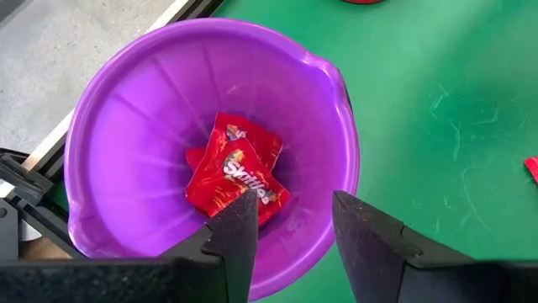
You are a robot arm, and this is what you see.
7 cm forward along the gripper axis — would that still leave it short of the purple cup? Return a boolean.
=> True
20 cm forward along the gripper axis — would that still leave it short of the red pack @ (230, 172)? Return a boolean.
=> False
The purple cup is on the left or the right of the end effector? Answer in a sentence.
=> Horizontally, the purple cup is offset from the gripper to the left.
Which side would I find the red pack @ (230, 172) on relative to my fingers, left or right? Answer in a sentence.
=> To center on the red pack @ (230, 172), the arm must translate left.
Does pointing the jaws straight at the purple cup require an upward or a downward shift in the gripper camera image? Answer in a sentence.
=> In the wrist camera image, pointing straight at the purple cup requires the gripper to move up.
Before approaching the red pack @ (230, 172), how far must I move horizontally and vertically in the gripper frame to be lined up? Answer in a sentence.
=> Aligning the claw with the red pack @ (230, 172) in the gripper frame takes 4.5 cm left and 3.7 cm down.
